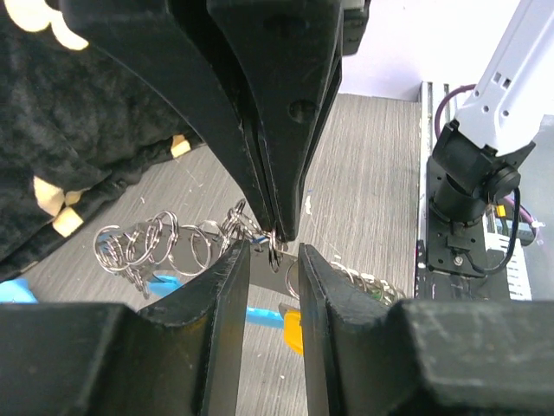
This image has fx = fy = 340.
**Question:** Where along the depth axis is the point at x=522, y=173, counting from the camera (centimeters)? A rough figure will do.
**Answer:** 51 centimeters

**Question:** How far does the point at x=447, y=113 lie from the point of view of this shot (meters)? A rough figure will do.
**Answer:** 0.60 meters

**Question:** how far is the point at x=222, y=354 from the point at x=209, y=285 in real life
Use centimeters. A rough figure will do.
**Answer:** 2 centimeters

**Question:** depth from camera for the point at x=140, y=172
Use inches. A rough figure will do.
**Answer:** 21 inches

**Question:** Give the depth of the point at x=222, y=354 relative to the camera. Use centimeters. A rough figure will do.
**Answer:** 8 centimeters

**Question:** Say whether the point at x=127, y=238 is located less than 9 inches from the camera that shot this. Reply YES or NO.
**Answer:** YES

